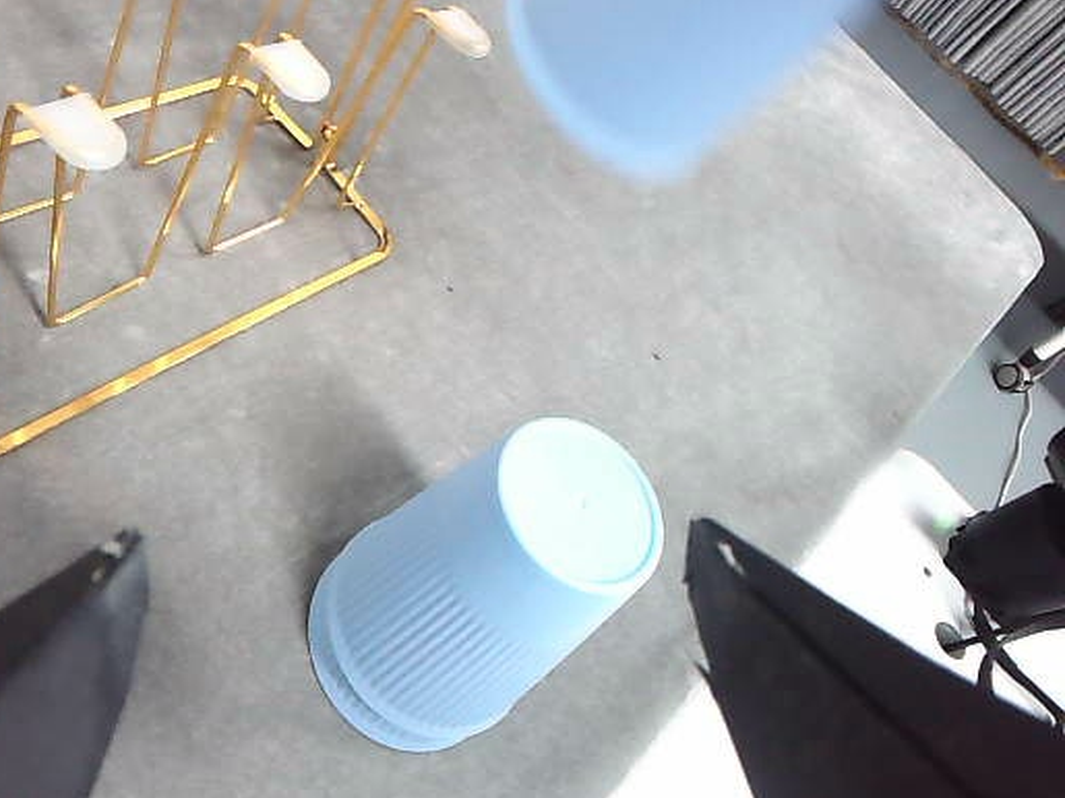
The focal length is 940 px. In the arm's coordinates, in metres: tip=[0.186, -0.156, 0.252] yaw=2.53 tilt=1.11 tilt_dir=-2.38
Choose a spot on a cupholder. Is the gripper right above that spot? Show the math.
Cupholder: at (85, 129)
Spot straight below the gripper: below the picture
Offset right in the picture ≈ -0.068 m
Offset up in the picture ≈ 0.146 m
Picture right, in the arm's axes = (cos(yaw), sin(yaw)) = (cos(2.53), sin(2.53)) = (-0.819, 0.574)
Picture up, in the arm's axes = (-sin(yaw), cos(yaw)) = (-0.574, -0.819)
Move = offset right × picture right + offset up × picture up = -0.068 × (-0.819, 0.574) + 0.146 × (-0.574, -0.819) = (-0.028, -0.159) m
Target = tip + move = (0.186, -0.156) + (-0.028, -0.159) = (0.158, -0.315) m
Length of the move = √((-0.028)² + (-0.159)²) = 0.161 m
Lined up (within 0.02 m)? 0.161 ≥ 0.02, so no
